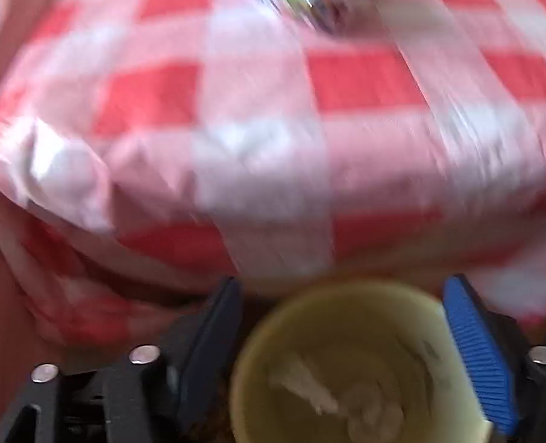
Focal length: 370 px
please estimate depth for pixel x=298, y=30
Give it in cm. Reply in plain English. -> The distance between the lens and pixel x=298, y=30 is 19.6cm.
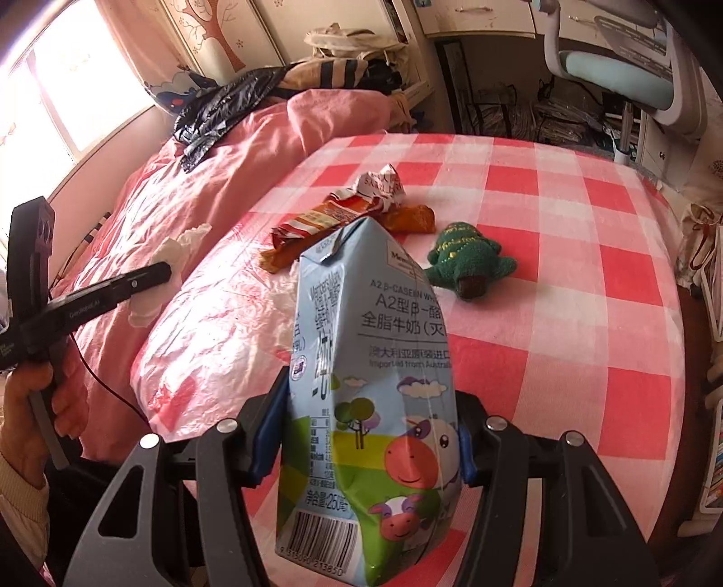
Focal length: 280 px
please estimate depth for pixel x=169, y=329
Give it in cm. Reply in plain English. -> The distance between the lens and pixel x=169, y=329 is 25.9cm.
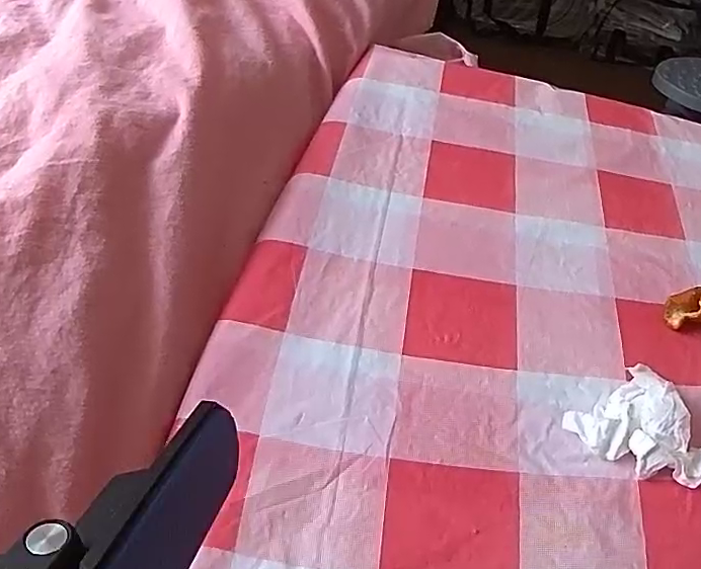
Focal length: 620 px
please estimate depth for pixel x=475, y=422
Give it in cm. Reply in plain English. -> The distance between the lens and pixel x=475, y=422 is 27.0cm.
